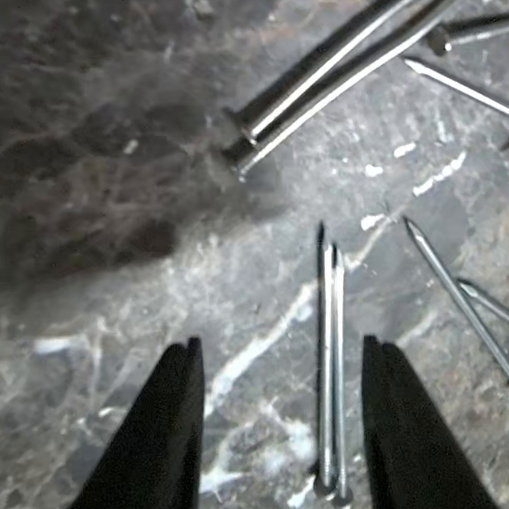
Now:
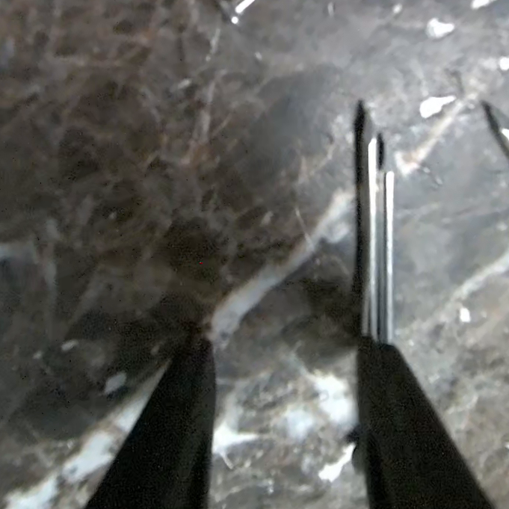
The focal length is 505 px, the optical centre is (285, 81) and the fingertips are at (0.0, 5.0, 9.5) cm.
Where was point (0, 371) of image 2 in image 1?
[52, 436]
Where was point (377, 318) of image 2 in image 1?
[332, 372]
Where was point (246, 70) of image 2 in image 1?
[244, 205]
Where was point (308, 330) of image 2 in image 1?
[282, 387]
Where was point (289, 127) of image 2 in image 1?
[272, 242]
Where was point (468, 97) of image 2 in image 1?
[393, 214]
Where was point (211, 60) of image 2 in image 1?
[221, 200]
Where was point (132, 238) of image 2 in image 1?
[158, 327]
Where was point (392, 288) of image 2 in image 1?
[343, 350]
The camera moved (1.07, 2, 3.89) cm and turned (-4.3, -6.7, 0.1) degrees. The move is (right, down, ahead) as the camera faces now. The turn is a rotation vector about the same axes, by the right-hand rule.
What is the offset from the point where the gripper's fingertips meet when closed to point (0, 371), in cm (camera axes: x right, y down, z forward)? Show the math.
In image 1: (52, 436)
Lens distortion: small
Without the rotation = (52, 436) rotated by (4.3, 6.7, -0.1) degrees = (130, 369)
Parallax in x = 130 - 0 = 130 px
Pixels from centre = 130 - 285 = -155 px
Depth = (focal length * move right - pixels from centre * move ahead) / parallax = (505 * 1.07 - (-155) * 3.89) / 130 = (540.35 - (-602.95)) / 130 = 1143.3 / 130 = 8.8 cm
Right of the camera ≈ -5.0 cm
Down from the camera ≈ 4.7 cm
Offset = (right, down, depth) - fingertips = (-5.0, 4.7, 8.8) - (0.0, 5.0, 9.5) = (-5.0, -0.3, -0.7) cm
Between the fingers? maybe
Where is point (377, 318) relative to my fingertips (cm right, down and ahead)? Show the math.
In image 1: (332, 372)
Lens distortion: small
Without the rotation = (332, 372) rotated by (4.3, 6.7, -0.1) degrees = (390, 328)
Parallax in x = 390 - 377 = 13 px
Pixels from centre = 390 - 285 = 105 px
Depth = (focal length * move right - pixels from centre * move ahead) / parallax = (505 * 1.07 - 105 * 3.89) / 13 = (540.35 - 408.45) / 13 = 131.9 / 13 = 10.1 cm
Right of the camera ≈ 1.8 cm
Down from the camera ≈ 4.5 cm
Offset = (right, down, depth) - fingertips = (1.8, 4.5, 10.1) - (0.0, 5.0, 9.5) = (1.8, -0.5, 0.6) cm
Between the fingers? maybe
